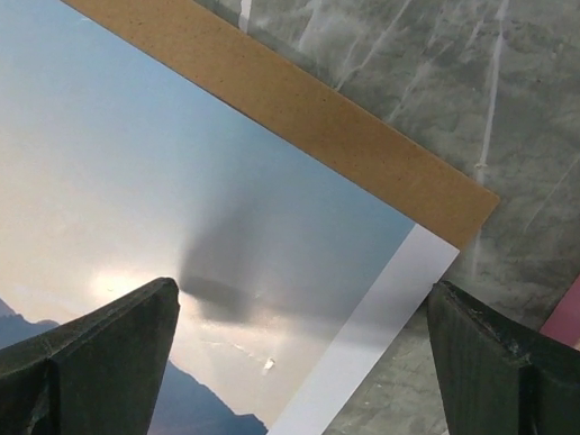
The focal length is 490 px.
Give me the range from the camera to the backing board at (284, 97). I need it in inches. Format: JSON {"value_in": 5.6}
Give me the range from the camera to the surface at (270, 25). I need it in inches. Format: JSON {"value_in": 5.5}
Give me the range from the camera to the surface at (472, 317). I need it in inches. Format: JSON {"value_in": 4.1}
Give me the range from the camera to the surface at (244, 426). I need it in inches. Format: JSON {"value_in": 7.0}
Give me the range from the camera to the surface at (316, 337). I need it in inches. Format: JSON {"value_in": 6.4}
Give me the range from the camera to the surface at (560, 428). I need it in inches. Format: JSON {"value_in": 2.5}
